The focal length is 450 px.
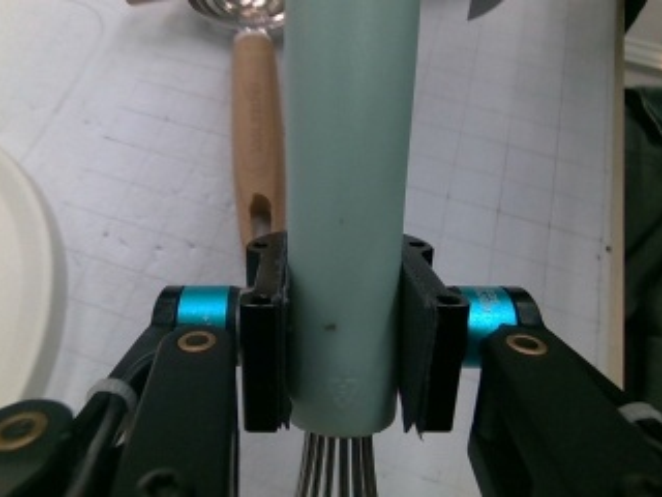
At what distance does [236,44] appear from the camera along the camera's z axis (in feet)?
0.713

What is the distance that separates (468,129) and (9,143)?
0.227 meters

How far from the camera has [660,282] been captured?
29.1 cm

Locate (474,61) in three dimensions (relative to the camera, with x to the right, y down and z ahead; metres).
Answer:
(0.078, -0.103, 0.253)

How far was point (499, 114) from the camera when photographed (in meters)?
0.239

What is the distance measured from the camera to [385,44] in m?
0.072

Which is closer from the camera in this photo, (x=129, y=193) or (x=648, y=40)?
(x=129, y=193)

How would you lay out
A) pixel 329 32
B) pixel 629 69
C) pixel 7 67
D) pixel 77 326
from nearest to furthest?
pixel 329 32 < pixel 77 326 < pixel 7 67 < pixel 629 69

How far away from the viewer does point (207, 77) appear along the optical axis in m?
0.230

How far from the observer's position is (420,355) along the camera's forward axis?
80 mm

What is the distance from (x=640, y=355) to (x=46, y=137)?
0.347 m

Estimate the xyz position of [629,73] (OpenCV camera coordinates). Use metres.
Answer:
(0.793, -0.468, 1.264)

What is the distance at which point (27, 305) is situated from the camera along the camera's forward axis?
0.534ft

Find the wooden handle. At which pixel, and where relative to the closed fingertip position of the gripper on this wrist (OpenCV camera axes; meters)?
(257, 133), offset (-0.033, -0.057, 0.085)

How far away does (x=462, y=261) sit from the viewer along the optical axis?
0.661ft

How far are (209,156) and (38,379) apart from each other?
119 mm

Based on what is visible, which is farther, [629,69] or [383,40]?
[629,69]

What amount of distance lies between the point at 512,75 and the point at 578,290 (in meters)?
0.123
